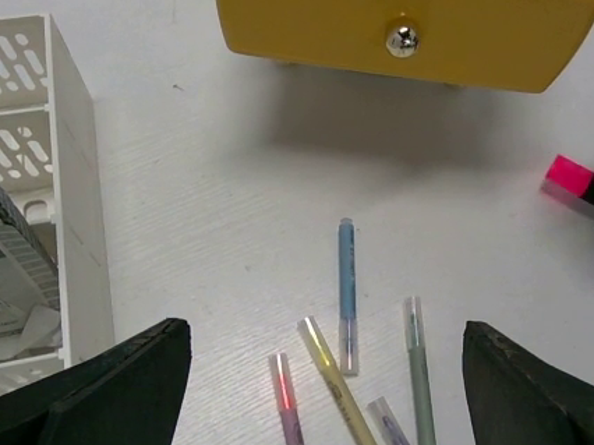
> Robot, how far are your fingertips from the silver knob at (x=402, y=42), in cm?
Distance is 23.5 centimetres.
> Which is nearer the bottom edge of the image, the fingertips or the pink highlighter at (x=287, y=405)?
The pink highlighter at (x=287, y=405) is closer to the bottom edge than the fingertips.
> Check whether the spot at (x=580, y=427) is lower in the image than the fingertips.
Yes.
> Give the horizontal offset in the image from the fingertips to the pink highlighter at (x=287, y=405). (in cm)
Estimate: 3.2 centimetres left.
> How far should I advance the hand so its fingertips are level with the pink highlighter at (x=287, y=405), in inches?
Around 3.1 inches to go.
